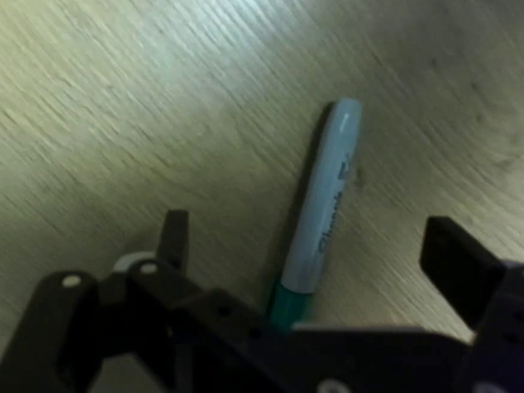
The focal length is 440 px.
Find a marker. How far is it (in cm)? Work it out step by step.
Pixel: (295, 288)
Edge pixels: (301, 209), (336, 219)
Span in pixels = √((336 − 301)² + (219 − 209)²) = 36 px
True span ≈ 1.6 cm
Depth = focal length × true span / span in pixels = 440 × 1.6 / 36 = 19.6 cm
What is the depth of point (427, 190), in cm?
21.1
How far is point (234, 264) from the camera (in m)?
0.210
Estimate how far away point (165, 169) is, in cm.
19.7
